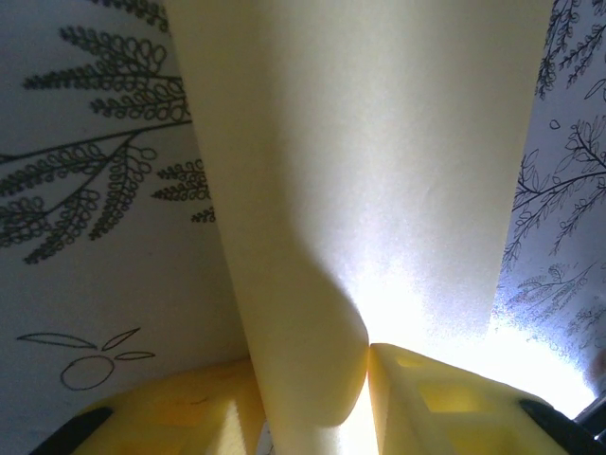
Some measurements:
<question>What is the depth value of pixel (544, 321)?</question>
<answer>around 16.4 centimetres</answer>
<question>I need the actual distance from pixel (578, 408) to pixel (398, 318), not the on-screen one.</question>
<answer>around 25.0 centimetres</answer>
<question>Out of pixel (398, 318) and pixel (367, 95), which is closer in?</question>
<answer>pixel (367, 95)</answer>
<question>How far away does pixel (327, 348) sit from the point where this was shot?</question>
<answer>around 8.7 centimetres</answer>
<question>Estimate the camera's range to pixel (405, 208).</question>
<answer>around 8.6 centimetres</answer>
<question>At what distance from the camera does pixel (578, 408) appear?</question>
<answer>around 25.7 centimetres</answer>
